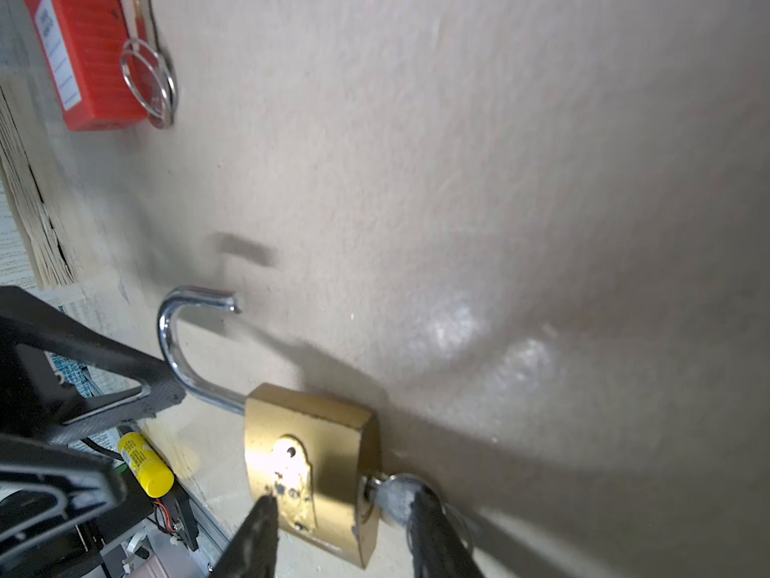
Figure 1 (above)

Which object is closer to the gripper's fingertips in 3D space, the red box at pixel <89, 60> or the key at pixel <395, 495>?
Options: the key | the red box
the key
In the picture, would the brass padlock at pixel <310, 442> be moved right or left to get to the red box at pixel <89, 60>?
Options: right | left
left
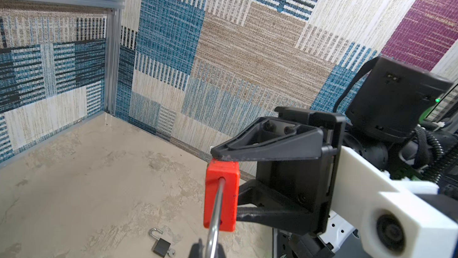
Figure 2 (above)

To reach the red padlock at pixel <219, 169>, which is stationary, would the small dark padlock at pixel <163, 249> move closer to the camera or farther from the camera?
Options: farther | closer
closer
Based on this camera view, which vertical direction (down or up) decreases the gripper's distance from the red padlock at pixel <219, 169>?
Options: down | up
up
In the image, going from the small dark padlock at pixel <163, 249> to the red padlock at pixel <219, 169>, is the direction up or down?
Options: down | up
up
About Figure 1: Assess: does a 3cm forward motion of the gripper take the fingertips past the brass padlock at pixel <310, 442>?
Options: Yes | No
Yes
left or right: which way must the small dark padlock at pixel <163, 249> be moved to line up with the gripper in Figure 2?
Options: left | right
right
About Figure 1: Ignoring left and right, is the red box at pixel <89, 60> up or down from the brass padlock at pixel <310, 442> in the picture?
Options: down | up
up
